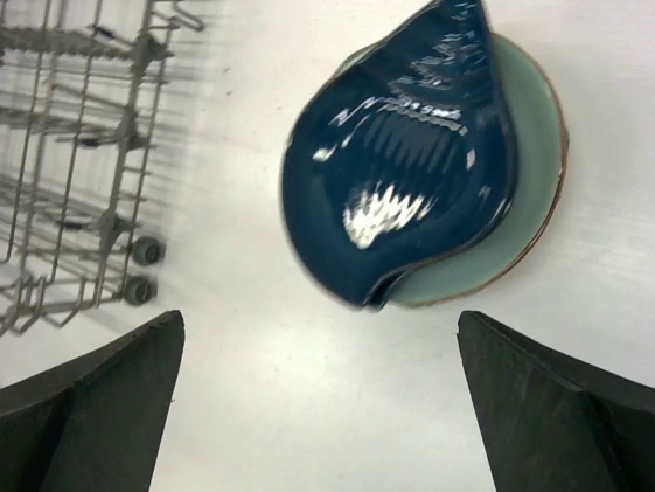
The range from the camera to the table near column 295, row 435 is 43.6 cm.
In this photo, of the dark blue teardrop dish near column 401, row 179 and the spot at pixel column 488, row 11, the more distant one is the spot at pixel column 488, row 11.
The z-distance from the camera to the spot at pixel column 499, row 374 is 11.4 cm.
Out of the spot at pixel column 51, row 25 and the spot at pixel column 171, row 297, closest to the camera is the spot at pixel column 171, row 297.
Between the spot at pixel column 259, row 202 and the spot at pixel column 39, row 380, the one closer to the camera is the spot at pixel column 39, row 380.
